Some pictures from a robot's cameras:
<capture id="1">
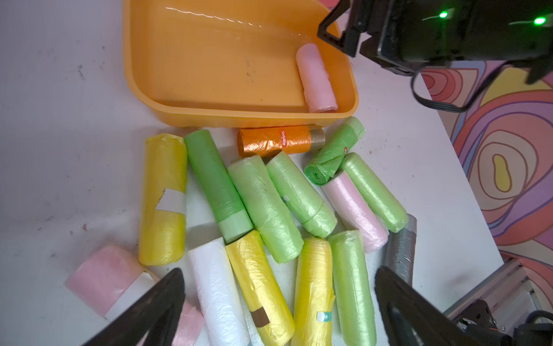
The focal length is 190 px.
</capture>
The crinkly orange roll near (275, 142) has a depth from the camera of 0.301 m.
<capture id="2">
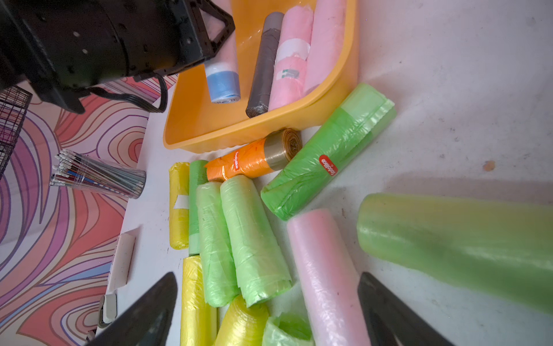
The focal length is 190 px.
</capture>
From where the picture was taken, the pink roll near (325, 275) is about 0.157 m away.
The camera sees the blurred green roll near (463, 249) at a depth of 0.117 m.
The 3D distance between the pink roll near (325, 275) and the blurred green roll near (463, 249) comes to 0.089 m.
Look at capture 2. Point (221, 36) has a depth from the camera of 0.246 m.
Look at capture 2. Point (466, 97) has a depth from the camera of 0.162 m.
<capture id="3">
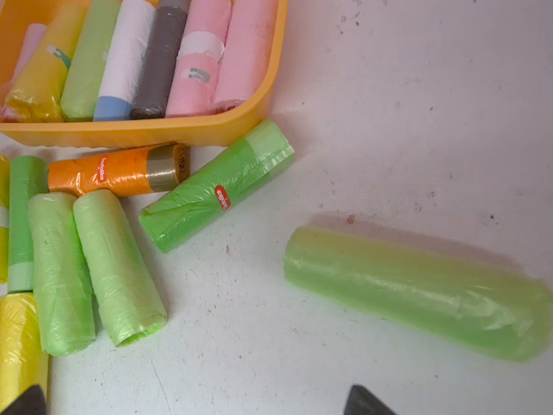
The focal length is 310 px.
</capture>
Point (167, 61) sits 0.324 m from the camera.
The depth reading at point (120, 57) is 0.327 m.
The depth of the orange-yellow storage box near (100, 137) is 0.286 m.
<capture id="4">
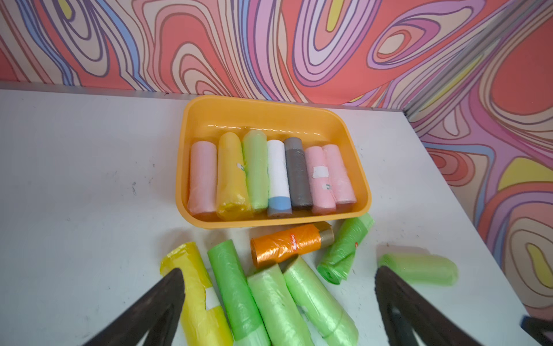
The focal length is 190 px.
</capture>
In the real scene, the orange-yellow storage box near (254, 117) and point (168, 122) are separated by 0.182 m, point to point.
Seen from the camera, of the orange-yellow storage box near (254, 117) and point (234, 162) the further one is the orange-yellow storage box near (254, 117).
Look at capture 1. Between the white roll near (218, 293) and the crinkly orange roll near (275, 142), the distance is 0.201 m.
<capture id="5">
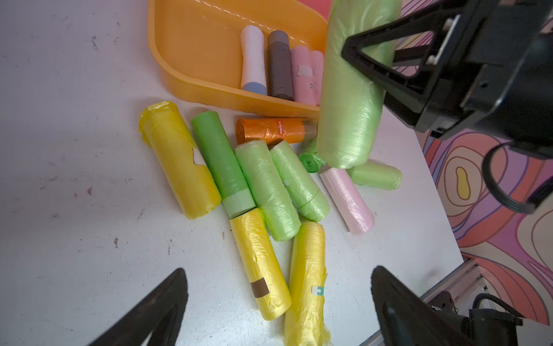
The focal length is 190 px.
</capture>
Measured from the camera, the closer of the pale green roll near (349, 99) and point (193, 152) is the pale green roll near (349, 99).
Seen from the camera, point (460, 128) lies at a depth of 0.131 m.
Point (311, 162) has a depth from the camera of 0.351 m.
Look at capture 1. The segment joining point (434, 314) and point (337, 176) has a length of 0.265 m.
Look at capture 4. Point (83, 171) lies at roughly 0.321 m from the camera.
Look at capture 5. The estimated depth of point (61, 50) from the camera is 0.251 m.
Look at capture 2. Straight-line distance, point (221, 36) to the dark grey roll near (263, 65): 0.067 m.
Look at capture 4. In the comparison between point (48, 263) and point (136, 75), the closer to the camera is point (48, 263).
